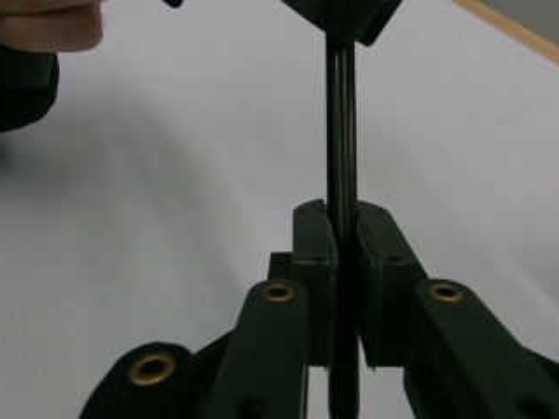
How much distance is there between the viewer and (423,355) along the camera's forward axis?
6.9 centimetres

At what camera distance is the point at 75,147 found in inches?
9.60

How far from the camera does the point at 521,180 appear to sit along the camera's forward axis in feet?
0.82

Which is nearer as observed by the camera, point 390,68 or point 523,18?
point 390,68

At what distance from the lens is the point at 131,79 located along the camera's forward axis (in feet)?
0.97

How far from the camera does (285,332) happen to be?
0.203 ft

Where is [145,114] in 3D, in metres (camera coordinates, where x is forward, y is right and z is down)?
(0.270, -0.092, -0.066)

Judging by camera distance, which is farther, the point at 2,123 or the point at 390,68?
the point at 390,68

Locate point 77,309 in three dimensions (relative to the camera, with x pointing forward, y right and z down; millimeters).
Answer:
(175, -90, 45)

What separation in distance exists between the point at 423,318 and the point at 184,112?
244 millimetres

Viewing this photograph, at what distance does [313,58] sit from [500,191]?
19.4cm

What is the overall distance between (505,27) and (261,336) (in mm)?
558

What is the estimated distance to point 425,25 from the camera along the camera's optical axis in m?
0.40

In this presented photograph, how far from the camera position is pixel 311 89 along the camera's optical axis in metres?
0.30

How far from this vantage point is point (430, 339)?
0.06 meters

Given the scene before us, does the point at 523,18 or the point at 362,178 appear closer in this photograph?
the point at 362,178

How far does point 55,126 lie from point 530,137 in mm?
343

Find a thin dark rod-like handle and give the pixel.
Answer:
[341, 131]
